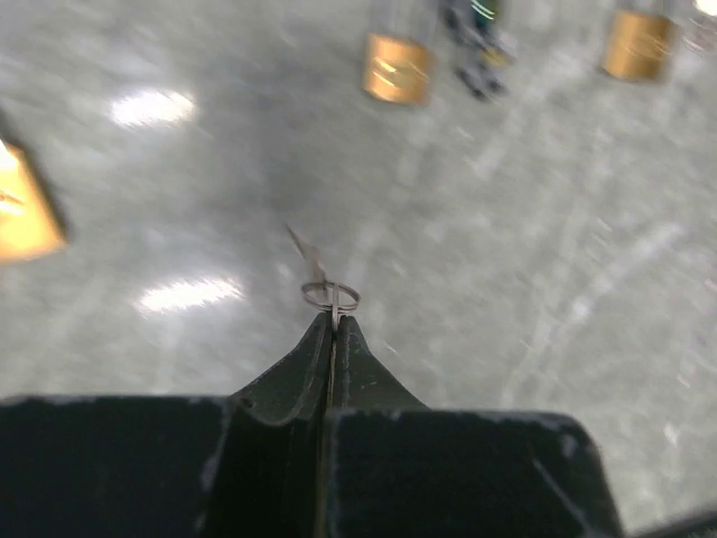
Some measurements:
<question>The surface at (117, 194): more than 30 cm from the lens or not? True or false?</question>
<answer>false</answer>
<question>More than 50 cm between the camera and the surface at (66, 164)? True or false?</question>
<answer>false</answer>
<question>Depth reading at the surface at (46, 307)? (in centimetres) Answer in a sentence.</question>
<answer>Along the camera's viewing axis, the surface at (46, 307) is 21.3 cm out.</answer>
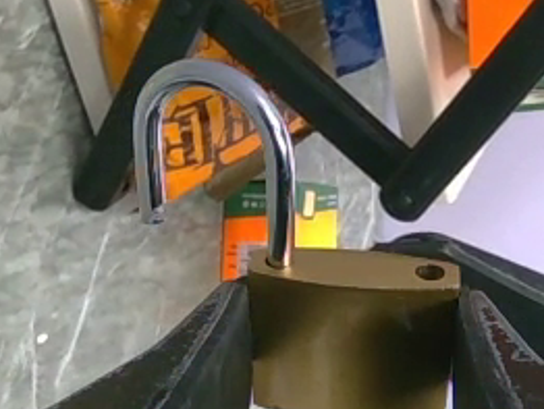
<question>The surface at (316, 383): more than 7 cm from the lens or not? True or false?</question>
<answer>true</answer>
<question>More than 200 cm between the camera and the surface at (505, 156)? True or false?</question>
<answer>false</answer>
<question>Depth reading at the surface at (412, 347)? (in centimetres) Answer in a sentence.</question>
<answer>Along the camera's viewing axis, the surface at (412, 347) is 14.3 cm out.</answer>
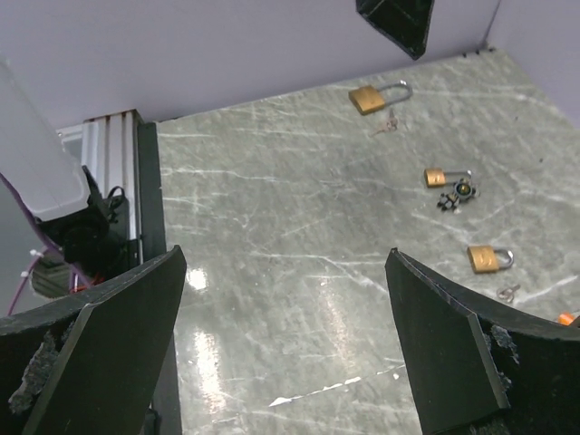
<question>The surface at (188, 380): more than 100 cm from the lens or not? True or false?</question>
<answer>false</answer>
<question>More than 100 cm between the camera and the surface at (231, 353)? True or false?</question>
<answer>false</answer>
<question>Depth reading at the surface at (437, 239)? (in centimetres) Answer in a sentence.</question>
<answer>Along the camera's viewing axis, the surface at (437, 239) is 50.8 cm out.</answer>
